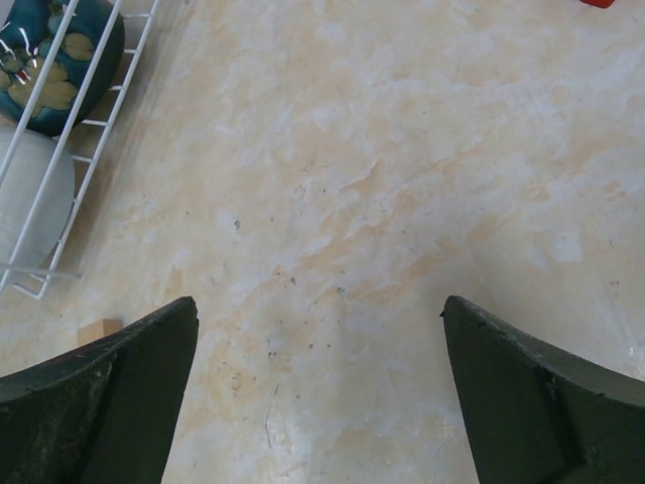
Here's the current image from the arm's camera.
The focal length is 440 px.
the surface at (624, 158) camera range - 180 millimeters.
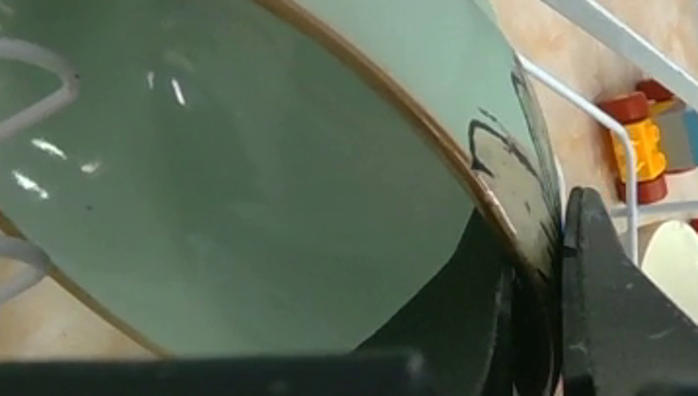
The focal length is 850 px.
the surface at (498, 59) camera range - 126 millimeters.
